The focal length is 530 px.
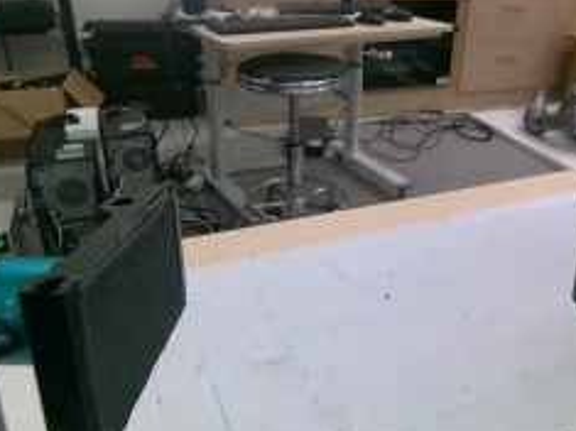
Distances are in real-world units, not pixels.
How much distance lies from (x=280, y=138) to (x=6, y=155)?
121.2 centimetres

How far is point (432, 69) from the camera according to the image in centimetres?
287.5

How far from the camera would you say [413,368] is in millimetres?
346

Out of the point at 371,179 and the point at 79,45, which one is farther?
the point at 79,45

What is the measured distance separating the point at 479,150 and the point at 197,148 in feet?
4.286

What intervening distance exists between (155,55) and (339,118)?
0.996 m

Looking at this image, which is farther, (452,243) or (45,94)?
(45,94)

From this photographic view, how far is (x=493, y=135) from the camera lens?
2.592m

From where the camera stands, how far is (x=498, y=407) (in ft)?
1.031

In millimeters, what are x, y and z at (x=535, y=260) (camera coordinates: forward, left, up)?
(453, -217, -40)

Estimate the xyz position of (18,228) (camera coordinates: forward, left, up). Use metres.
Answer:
(1.648, 0.798, -0.037)

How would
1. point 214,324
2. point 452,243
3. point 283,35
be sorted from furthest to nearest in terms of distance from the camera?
point 283,35, point 452,243, point 214,324

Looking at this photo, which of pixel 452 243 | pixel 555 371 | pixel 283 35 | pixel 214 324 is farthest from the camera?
pixel 283 35

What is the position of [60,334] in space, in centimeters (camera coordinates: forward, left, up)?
(6.5, 2.7, -1.4)

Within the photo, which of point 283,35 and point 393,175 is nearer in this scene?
point 283,35

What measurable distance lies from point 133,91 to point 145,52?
0.704 ft

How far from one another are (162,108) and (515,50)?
77.85 inches

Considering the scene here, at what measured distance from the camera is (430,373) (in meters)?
0.341

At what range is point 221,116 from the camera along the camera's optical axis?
1.968 meters

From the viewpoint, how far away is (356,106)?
2.102m

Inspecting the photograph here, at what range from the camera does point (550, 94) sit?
303.8 cm

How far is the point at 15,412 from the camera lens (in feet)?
1.074

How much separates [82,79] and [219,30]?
54.87 inches
